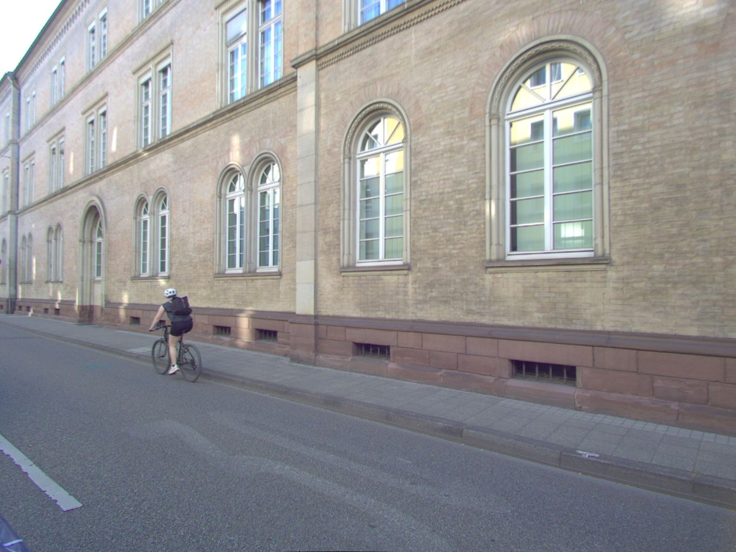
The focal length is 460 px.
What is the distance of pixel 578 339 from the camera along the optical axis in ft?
18.7

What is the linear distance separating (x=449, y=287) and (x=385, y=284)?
120 cm

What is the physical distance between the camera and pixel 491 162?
6569 mm

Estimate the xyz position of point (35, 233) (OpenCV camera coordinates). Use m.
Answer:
(-17.83, -2.19, 23.55)

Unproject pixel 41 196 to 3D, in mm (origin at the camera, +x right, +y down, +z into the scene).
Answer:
(-17236, -4067, 23160)

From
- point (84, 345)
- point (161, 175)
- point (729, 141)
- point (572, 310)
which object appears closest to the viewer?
point (729, 141)

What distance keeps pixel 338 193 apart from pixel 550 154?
12.1ft

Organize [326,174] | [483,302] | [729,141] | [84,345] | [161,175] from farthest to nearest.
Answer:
[161,175], [84,345], [326,174], [483,302], [729,141]

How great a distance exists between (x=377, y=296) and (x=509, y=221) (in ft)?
8.04

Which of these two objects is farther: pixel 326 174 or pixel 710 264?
pixel 326 174

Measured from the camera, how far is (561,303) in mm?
5925

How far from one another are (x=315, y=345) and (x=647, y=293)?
535 centimetres

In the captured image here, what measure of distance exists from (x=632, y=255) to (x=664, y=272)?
363 millimetres

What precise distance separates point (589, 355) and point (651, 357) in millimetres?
612

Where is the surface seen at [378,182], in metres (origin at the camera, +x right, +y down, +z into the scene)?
(0.19, -1.74, 8.82)

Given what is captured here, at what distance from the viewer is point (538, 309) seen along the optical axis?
6.12 meters

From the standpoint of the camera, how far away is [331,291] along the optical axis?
8549 mm

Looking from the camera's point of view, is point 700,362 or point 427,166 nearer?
point 700,362

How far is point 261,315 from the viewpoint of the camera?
34.0 ft

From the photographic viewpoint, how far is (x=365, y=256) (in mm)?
8682

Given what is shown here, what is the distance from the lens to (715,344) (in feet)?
16.1

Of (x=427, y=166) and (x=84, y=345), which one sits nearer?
(x=427, y=166)

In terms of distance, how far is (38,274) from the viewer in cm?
2296
